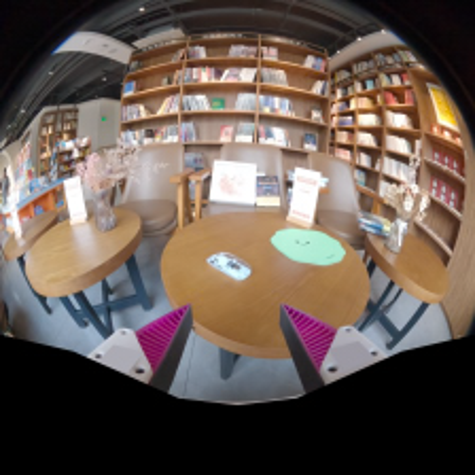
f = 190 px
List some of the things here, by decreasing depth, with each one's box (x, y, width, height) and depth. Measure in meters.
- dark book: [184, 153, 22, 19], 1.991 m
- dark book: [303, 134, 15, 17], 1.944 m
- brown leather chair: [307, 153, 58, 97], 1.274 m
- brown leather chair: [191, 142, 95, 76], 1.238 m
- brown leather chair: [121, 142, 72, 93], 1.224 m
- white framed picture: [210, 161, 47, 45], 1.195 m
- dark book: [257, 176, 23, 30], 1.182 m
- white sign stand: [286, 168, 34, 61], 0.699 m
- green placemat: [271, 229, 75, 36], 0.569 m
- glass vase: [93, 189, 24, 42], 0.542 m

